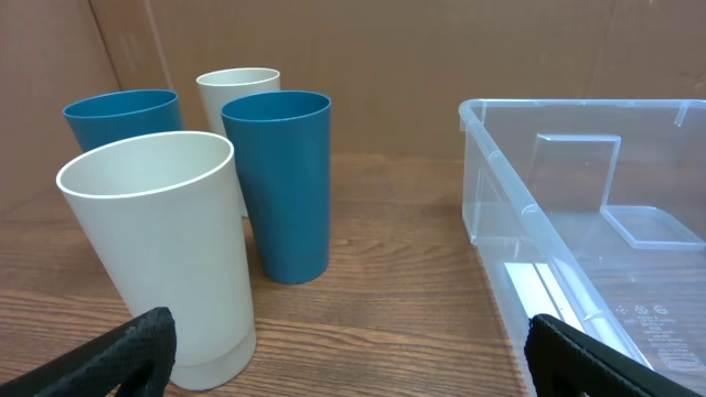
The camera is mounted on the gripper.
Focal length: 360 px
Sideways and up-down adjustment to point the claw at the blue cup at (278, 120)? Left 0.054 m, up 0.011 m.
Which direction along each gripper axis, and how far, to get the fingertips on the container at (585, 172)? Right 0.266 m, down 0.081 m, forward 0.313 m.
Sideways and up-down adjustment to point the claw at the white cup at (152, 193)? Left 0.095 m, up 0.001 m.
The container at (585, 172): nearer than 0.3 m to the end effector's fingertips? Nope.
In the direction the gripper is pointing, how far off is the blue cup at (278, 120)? 0.182 m.
